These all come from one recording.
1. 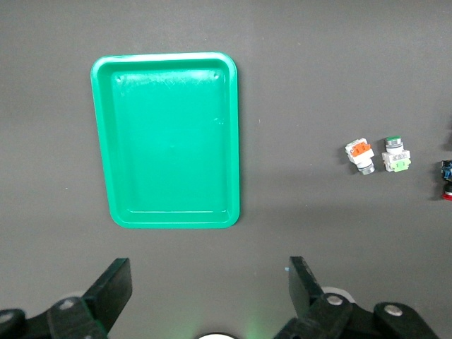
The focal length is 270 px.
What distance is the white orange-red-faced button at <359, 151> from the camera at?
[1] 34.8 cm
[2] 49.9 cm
[2] 49.9 cm

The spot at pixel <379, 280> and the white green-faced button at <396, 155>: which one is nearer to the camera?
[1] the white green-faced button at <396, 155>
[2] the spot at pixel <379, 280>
[1] the white green-faced button at <396, 155>

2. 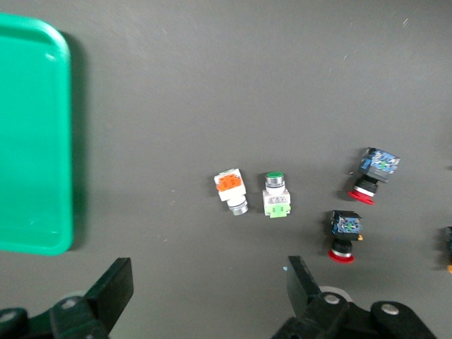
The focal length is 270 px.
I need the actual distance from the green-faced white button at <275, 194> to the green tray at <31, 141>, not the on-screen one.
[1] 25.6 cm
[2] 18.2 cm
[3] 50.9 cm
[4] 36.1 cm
[4] 36.1 cm

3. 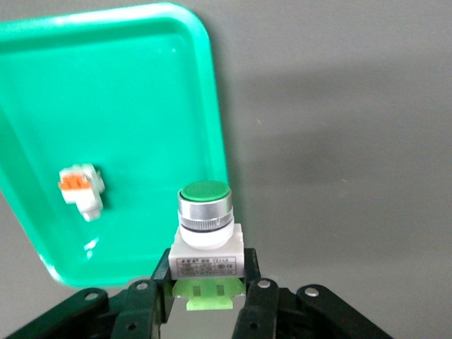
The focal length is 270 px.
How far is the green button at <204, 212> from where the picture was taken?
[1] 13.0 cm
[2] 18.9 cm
[1] 13.0 cm

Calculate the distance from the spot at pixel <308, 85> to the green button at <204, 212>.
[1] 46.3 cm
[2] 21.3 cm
[2] 21.3 cm

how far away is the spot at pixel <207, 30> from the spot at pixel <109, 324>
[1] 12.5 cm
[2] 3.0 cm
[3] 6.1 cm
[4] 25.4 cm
[4] 25.4 cm

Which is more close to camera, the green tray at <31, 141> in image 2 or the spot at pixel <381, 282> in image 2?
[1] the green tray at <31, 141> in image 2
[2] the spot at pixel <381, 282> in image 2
[1] the green tray at <31, 141> in image 2

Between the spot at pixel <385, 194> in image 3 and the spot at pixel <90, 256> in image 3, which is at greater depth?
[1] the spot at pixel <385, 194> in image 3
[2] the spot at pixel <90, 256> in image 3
[2] the spot at pixel <90, 256> in image 3

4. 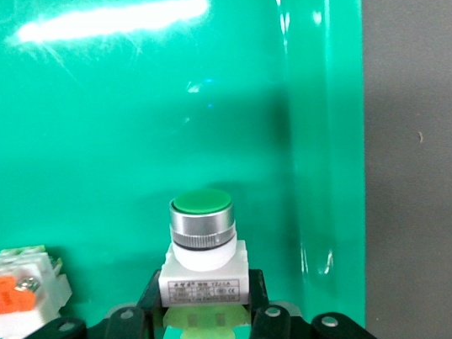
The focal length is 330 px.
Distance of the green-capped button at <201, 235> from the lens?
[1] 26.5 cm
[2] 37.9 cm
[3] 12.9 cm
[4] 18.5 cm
[3] 12.9 cm

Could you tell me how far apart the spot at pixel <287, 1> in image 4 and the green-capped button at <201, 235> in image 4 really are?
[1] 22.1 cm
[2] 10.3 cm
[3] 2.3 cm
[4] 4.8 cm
[2] 10.3 cm

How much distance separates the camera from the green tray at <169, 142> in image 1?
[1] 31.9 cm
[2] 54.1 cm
[2] 54.1 cm

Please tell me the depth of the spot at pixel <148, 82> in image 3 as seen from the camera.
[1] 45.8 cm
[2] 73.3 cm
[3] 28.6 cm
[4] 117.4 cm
[3] 28.6 cm

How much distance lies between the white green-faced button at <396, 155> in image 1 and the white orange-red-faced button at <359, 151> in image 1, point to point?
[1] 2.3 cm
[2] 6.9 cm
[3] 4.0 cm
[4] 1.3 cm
[2] 6.9 cm

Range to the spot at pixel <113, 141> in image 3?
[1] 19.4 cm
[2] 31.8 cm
[2] 31.8 cm

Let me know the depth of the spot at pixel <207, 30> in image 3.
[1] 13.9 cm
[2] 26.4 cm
[2] 26.4 cm

